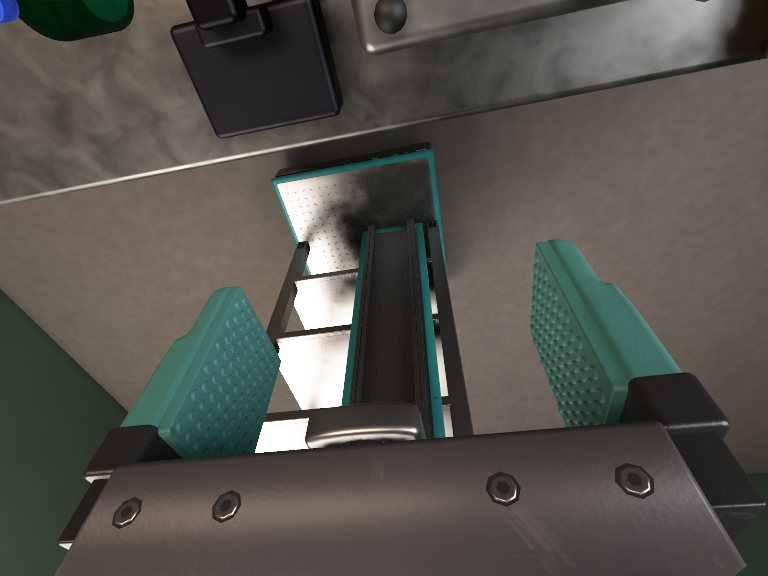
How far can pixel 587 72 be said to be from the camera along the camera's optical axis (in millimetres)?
470

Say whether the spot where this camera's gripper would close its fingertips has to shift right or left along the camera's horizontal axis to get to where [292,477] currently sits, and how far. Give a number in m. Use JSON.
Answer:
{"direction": "left", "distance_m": 0.018}

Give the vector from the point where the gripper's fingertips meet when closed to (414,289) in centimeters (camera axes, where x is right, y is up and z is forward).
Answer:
(8.2, 0.3, 95.5)

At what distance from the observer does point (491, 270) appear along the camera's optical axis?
1.72m

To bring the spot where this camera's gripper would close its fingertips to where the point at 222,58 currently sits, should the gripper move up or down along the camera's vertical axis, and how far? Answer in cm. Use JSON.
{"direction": "up", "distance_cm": 25.7}

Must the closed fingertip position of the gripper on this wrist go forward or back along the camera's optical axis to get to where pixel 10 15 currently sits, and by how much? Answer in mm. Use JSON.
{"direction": "forward", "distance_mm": 187}

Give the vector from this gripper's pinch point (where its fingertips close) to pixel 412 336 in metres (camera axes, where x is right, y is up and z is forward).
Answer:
(0.066, -0.109, 0.806)

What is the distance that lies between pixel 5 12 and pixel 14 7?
14 millimetres

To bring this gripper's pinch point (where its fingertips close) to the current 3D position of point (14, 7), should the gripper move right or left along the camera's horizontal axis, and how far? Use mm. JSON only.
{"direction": "left", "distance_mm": 307}

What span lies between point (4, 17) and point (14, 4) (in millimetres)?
16

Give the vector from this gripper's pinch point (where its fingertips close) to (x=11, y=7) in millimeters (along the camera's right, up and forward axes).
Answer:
(-304, 234, 185)

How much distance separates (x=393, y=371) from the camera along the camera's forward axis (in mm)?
909

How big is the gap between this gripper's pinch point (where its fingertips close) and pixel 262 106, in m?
0.42

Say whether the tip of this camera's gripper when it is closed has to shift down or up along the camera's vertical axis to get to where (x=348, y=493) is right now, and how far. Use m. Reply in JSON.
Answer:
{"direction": "down", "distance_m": 0.025}

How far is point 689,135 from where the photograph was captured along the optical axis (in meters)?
1.34

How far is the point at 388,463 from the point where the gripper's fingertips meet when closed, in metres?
0.07

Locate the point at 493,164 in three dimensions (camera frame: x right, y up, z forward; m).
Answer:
(0.398, 0.449, 1.419)

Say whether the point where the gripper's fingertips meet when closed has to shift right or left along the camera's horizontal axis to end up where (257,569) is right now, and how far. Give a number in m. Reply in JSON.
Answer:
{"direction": "left", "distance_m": 0.020}

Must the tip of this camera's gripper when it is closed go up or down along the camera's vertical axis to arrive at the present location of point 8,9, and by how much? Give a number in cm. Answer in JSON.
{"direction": "up", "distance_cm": 23.1}
